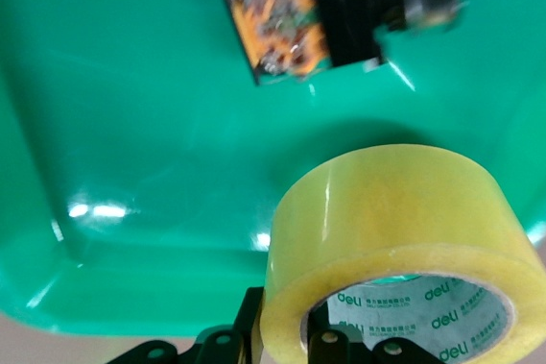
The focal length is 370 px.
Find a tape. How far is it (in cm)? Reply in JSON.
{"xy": [404, 236], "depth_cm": 11.2}
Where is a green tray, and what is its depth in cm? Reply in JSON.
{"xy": [150, 163], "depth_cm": 17.0}
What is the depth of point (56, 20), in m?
0.127
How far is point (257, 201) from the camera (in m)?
0.190
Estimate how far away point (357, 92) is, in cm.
15.4
